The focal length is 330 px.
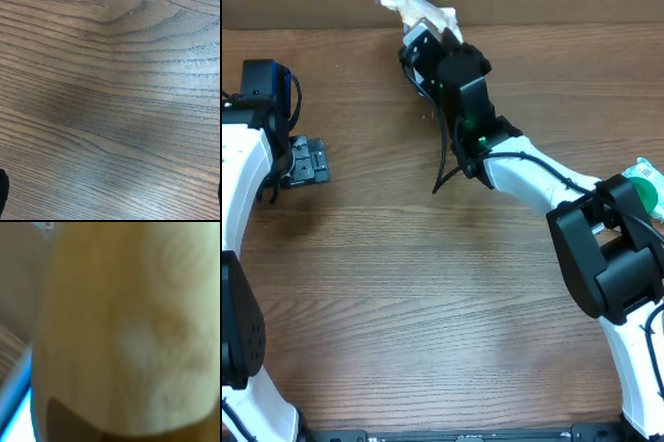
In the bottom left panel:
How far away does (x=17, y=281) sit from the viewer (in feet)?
0.941

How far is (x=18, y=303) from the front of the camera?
29.8 centimetres

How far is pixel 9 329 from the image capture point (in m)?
0.304

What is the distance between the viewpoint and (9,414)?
17.2 cm
